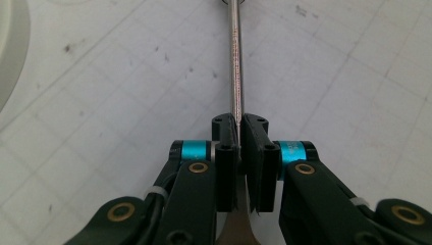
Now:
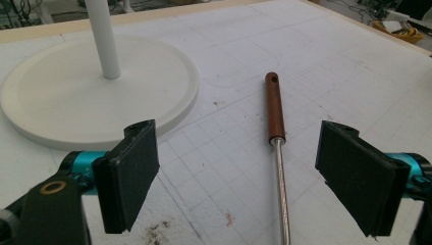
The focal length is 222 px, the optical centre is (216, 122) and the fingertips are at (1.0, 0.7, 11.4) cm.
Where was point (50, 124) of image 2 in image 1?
out of view
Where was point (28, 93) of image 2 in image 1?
out of view
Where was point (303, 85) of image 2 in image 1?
out of view
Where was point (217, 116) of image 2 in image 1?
[73, 80]
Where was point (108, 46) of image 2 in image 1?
out of view
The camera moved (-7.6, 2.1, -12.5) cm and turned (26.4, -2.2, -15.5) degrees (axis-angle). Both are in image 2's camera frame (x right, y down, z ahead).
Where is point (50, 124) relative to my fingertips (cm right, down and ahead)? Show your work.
Same point in image 1: out of view, so can't triangulate
Depth ≈ 20.5 cm
Right of the camera ≈ -15.5 cm
Down from the camera ≈ 0.1 cm
Offset = (right, down, depth) − fingertips = (-15.5, 0.1, 20.5) − (1.0, 0.7, 11.4) = (-16.5, -0.6, 9.1) cm
Between the fingers? no
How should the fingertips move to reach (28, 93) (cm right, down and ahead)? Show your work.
Same point in image 1: out of view, so can't triangulate
Depth ≈ 22.9 cm
Right of the camera ≈ -19.7 cm
Down from the camera ≈ -3.0 cm
Offset = (right, down, depth) − fingertips = (-19.7, -3.0, 22.9) − (1.0, 0.7, 11.4) = (-20.7, -3.7, 11.5) cm
Between the fingers? no
